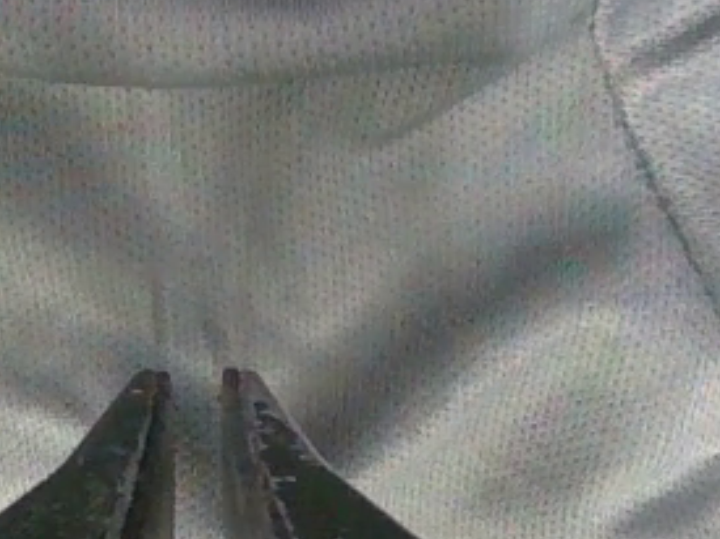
### In this picture, how far from the camera is the spot at pixel <56, 260> in metres?
0.144 meters

### Which of the spot at pixel <270, 521> and the spot at pixel <51, 234> is the camera farther from?
the spot at pixel <51, 234>

### how far away is the spot at pixel <56, 260> from the spot at pixel <72, 443>
(in metres)
0.029 meters

